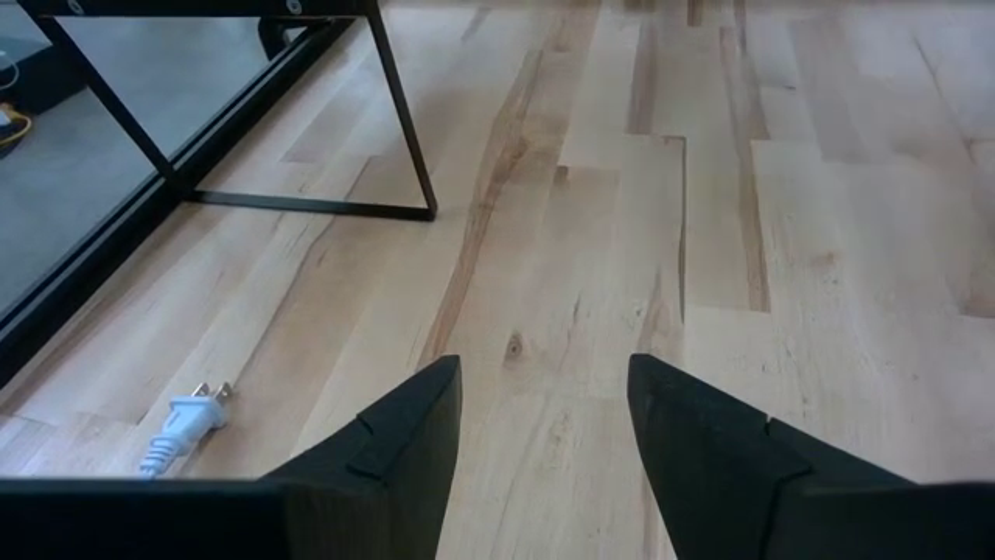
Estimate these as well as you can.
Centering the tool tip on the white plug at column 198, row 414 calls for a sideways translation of 153 mm to the left.
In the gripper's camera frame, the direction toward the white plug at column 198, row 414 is down.
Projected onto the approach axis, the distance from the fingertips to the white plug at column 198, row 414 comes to 102 mm.
